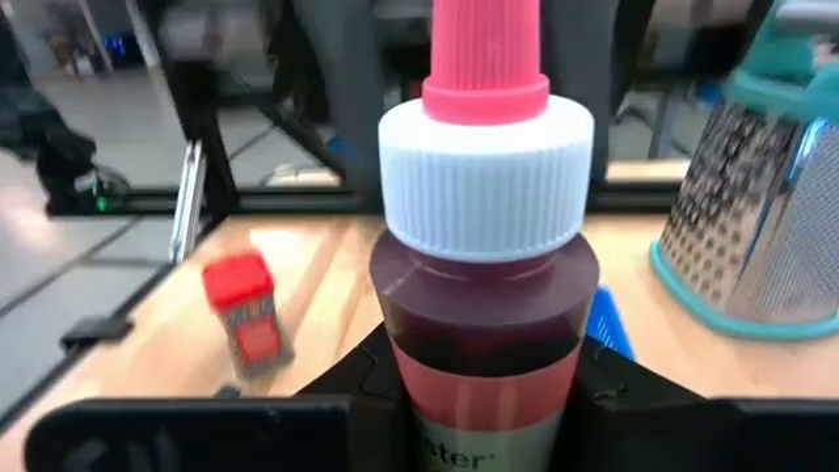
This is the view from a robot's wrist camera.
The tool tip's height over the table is 19.4 cm.
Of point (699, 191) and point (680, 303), point (680, 303) is lower.
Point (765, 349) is 0.0 cm above the table.
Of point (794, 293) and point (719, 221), point (719, 221) is higher.
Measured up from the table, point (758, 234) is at 9.0 cm.
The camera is 26.9 cm above the table.
